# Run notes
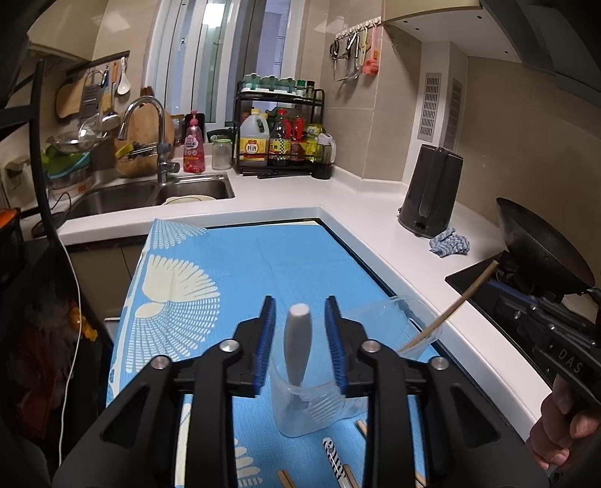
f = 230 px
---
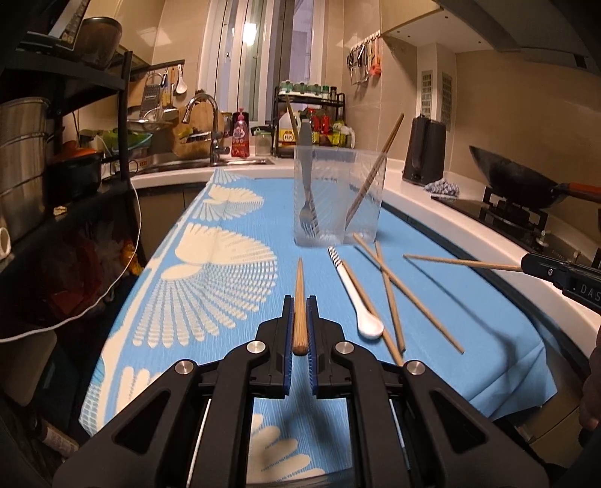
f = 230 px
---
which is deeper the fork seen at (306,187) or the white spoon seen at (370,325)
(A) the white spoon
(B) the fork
B
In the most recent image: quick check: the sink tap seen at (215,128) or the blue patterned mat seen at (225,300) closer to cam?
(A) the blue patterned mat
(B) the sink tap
A
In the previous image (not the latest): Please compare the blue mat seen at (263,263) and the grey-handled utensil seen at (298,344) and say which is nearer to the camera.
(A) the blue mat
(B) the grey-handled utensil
B
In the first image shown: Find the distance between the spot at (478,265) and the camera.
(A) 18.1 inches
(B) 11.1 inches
A
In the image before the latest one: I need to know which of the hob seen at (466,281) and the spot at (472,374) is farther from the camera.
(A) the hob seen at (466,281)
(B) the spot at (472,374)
A
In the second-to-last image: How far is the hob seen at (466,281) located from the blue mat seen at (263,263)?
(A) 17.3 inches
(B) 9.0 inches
A
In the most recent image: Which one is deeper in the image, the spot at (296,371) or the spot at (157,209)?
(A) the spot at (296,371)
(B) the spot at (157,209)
B
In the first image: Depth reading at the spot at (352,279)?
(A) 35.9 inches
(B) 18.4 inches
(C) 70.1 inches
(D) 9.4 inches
B
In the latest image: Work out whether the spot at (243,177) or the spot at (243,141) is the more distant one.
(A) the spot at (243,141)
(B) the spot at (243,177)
A
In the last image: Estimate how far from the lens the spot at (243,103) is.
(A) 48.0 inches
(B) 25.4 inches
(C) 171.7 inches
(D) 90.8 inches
A
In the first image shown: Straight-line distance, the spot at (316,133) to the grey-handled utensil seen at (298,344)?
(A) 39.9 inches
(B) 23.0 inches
A
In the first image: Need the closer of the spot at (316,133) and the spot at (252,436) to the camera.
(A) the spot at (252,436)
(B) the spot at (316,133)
A
